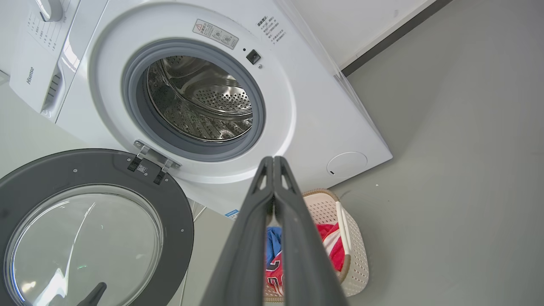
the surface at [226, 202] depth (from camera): 750 mm
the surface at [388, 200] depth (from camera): 560 mm
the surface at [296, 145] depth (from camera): 551 mm
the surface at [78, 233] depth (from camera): 459 mm
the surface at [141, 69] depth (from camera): 439 mm
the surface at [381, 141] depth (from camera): 547 mm
